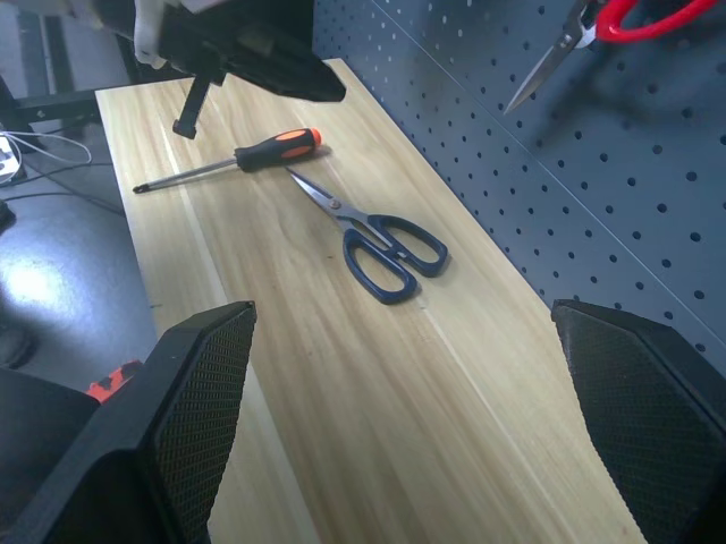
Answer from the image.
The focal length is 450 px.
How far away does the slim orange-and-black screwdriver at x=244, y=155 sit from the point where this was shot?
0.433 meters
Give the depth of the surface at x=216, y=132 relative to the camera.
0.466 meters
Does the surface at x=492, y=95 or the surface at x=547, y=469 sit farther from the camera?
the surface at x=492, y=95
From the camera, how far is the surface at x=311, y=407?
0.311 meters
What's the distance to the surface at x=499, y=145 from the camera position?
0.392 meters
